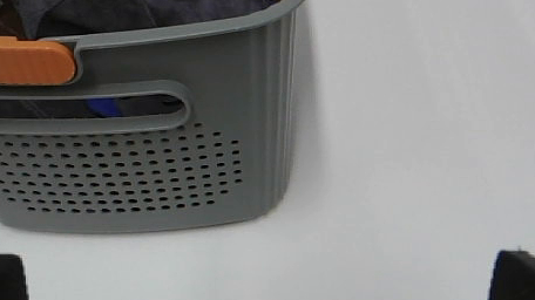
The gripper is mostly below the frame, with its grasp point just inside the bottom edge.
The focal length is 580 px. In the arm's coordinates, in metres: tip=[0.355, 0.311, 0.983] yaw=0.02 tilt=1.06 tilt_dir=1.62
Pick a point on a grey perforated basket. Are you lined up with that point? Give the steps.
Grey perforated basket: pixel (134, 174)
Going straight down, the gripper lands: below the image
Error right in the image ≈ -0.084 m
Error up in the image ≈ 0.165 m
Image right, in the arm's axes = (cos(yaw), sin(yaw)) = (cos(0.02), sin(0.02)) = (1.000, 0.020)
Image up, in the arm's axes = (-sin(yaw), cos(yaw)) = (-0.020, 1.000)
Move = error right · image right + error up · image up = -0.084 · (1.000, 0.020) + 0.165 · (-0.020, 1.000) = (-0.087, 0.163) m
Target = tip + move = (0.355, 0.311) + (-0.087, 0.163) = (0.268, 0.474) m
Distance to move = √((-0.087)² + 0.163²) = 0.185 m
Lined up (within 0.02 m)? 0.185 ≥ 0.02, so no
